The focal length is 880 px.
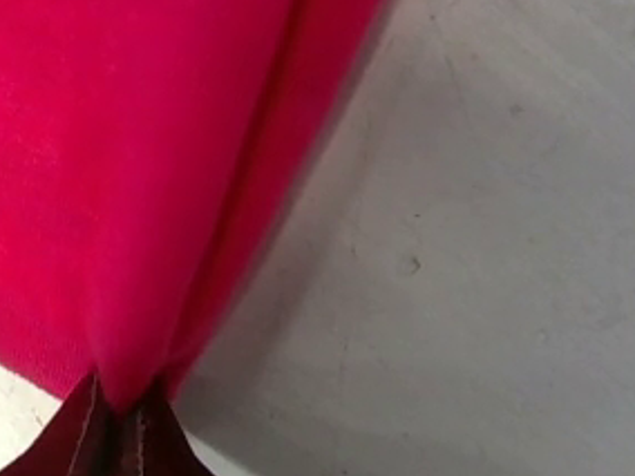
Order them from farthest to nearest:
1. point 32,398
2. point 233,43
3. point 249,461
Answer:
point 32,398 → point 249,461 → point 233,43

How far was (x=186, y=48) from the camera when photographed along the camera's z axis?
91 mm

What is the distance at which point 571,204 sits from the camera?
3.63 inches

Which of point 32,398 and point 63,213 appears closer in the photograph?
point 63,213

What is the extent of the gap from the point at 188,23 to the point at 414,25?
0.023 meters

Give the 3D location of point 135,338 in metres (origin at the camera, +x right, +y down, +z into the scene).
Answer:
(-0.024, 0.013, 0.113)

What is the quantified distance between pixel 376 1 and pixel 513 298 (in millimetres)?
35

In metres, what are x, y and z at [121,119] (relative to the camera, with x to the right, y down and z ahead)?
(-0.022, -0.014, 0.099)

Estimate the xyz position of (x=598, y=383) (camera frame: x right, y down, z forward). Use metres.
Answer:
(0.029, 0.016, 0.099)

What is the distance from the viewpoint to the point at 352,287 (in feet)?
0.367

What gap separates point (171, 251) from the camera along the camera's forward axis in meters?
0.104

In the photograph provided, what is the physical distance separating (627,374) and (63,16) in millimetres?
72

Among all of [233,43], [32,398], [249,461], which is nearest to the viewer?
[233,43]

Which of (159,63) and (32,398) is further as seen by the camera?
(32,398)

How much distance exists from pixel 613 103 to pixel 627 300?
0.020m

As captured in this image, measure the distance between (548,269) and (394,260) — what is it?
1.8 cm

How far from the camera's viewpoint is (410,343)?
0.363ft

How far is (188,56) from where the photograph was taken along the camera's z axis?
0.092 meters

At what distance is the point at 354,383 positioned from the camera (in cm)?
11.8

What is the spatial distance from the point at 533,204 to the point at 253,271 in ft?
0.131

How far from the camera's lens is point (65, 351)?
12.8cm

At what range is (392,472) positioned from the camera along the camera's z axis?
0.122 m

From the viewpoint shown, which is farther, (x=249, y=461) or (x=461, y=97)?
(x=249, y=461)
